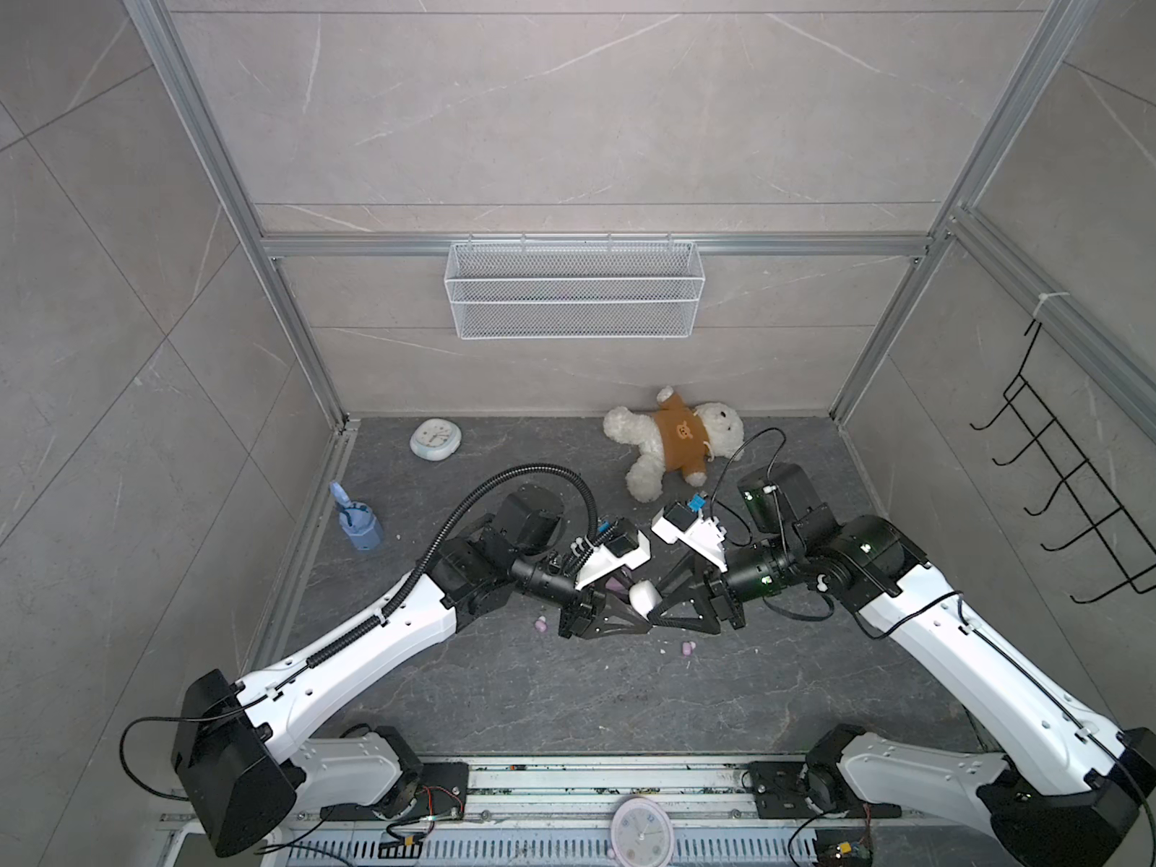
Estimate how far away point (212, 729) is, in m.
0.44
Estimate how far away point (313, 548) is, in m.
1.03
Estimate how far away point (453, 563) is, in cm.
53.4
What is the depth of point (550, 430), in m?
1.20
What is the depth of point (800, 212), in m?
0.91
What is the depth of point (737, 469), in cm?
113.6
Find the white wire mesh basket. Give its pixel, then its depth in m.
(491, 289), 0.915 m
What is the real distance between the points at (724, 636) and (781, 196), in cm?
75.6
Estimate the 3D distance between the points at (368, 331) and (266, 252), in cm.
22.5
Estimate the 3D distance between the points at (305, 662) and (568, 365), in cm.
85.6
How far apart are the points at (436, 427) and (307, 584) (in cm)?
41.1
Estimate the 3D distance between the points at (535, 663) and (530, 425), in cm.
54.3
